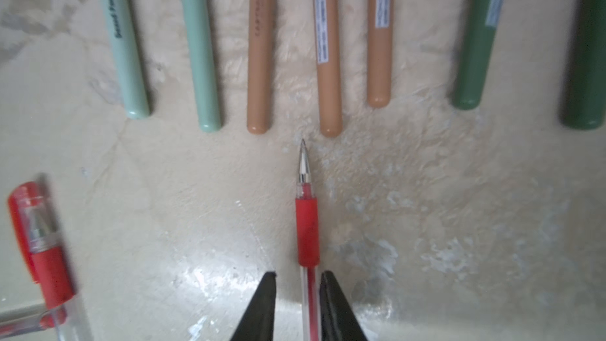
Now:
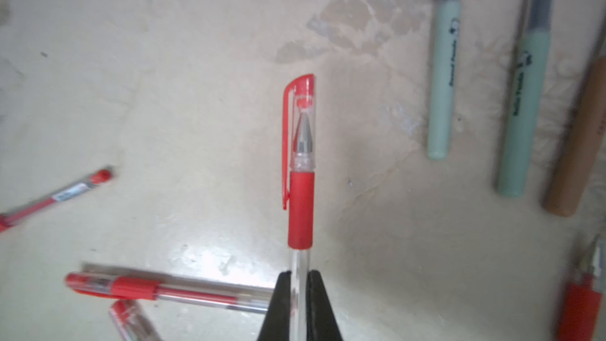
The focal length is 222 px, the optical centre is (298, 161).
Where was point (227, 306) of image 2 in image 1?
[12, 333]
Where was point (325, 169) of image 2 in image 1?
[59, 168]
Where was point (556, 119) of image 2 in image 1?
[243, 34]
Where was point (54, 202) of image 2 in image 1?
out of view
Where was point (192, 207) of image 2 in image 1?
out of view
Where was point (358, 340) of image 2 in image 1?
[135, 322]
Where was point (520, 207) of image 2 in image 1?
[234, 137]
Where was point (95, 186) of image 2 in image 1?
out of view
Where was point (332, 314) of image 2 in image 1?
on the gripper
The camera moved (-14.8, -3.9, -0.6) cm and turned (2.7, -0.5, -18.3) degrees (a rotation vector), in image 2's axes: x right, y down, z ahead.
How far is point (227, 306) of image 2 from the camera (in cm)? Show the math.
Match in image 1: (12, 333)
Lens distortion: small, but non-square pixels can throw off triangulation
Depth: about 13.6 cm
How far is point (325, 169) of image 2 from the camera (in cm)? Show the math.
Match in image 1: (59, 168)
Lens distortion: small
Corrected for the turn = (59, 168) rotated by (-2.7, 0.5, 18.3) degrees = (72, 104)
Disparity in x = 72 - 325 = -253 px
Pixels from centre = 72 - 298 = -226 px
Depth = (focal length * move right - pixels from centre * move ahead) / disparity = (222 * (-14.8) - (-226) * (-0.6)) / (-253) = (-3285.6 - 135.6) / (-253) = -3421.2 / (-253) = 13.5 cm
